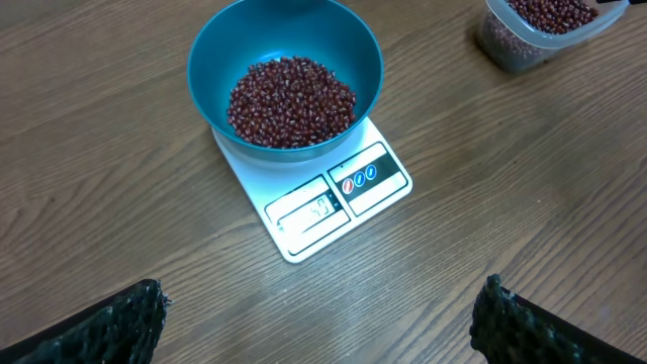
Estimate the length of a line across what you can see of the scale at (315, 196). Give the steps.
Real span ≈ 15.1 cm
Edges: (251, 199), (375, 128)
Apparent span = √((375 − 251)² + (199 − 128)²) = 143 px
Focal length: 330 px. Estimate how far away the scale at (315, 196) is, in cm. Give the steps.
Depth = focal length × real span ÷ apparent span = 330 × 15.1 ÷ 143 = 34.8 cm
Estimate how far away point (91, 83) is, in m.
0.387
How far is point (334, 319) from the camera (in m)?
0.307
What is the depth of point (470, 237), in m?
0.340
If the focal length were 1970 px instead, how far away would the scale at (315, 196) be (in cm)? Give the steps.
Depth = focal length × real span ÷ apparent span = 1970 × 15.1 ÷ 143 = 208.0 cm
